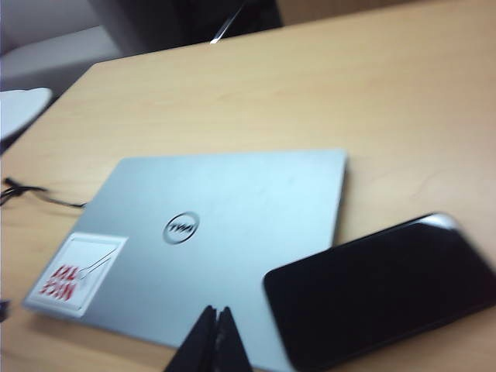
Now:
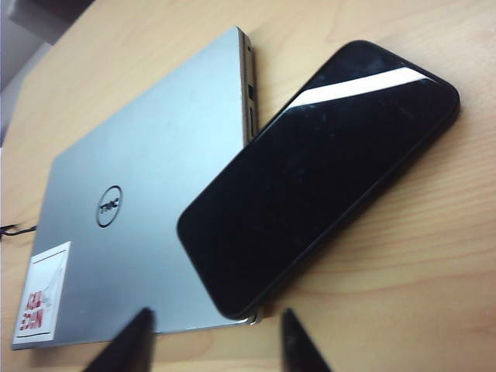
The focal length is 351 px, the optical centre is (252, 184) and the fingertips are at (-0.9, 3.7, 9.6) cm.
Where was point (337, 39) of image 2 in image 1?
[419, 201]
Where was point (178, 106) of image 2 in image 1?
[273, 182]
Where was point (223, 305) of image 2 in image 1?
[296, 361]
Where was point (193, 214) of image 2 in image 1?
[282, 275]
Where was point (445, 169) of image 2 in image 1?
[476, 332]
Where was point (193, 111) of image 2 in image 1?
[288, 193]
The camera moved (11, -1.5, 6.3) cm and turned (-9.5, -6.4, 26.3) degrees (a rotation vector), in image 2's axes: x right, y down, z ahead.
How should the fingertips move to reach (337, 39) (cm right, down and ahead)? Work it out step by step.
Match in image 1: (419, 201)
Lens distortion: small
Without the rotation = (419, 201) rotated by (9.5, 6.4, -26.3) degrees = (449, 52)
Disparity in x = 449 - 337 = 112 px
Pixels from centre = 449 - 252 = 197 px
Depth = (focal length × move right - pixels from centre × move ahead) / disparity = (351 × 11 - 197 × 6.3) / 112 = (3861 - 1241.1) / 112 = 2619.9 / 112 = 23.4 cm
Right of the camera = (x - centre x) × depth / focal length = (337 - 252) × 23.4 / 351 = 5.7 cm
Down from the camera = (y - centre y) × depth / focal length = (39 - 184) × 23.4 / 351 = -9.7 cm
From the fingertips = (right, down, depth) - fingertips = (5.7, -9.7, 23.4) - (-0.9, 3.7, 9.6) = (6.6, -13.4, 13.8) cm
If I closed now, would that point be between the fingertips? no
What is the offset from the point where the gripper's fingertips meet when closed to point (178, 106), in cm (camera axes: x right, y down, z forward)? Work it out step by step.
Match in image 1: (273, 182)
Lens distortion: small
Without the rotation = (273, 182) rotated by (9.5, 6.4, -26.3) degrees = (296, 106)
Disparity in x = 296 - 178 = 118 px
Pixels from centre = 296 - 252 = 44 px
Depth = (focal length × move right - pixels from centre × move ahead) / disparity = (351 × 11 - 44 × 6.3) / 118 = (3861 - 277.2) / 118 = 3583.8 / 118 = 30.4 cm
Right of the camera = (x - centre x) × depth / focal length = (178 - 252) × 30.4 / 351 = -6.4 cm
Down from the camera = (y - centre y) × depth / focal length = (106 - 184) × 30.4 / 351 = -6.8 cm
From the fingertips = (right, down, depth) - fingertips = (-6.4, -6.8, 30.4) - (-0.9, 3.7, 9.6) = (-5.5, -10.5, 20.8) cm
If I closed now, would that point be between the fingertips? no
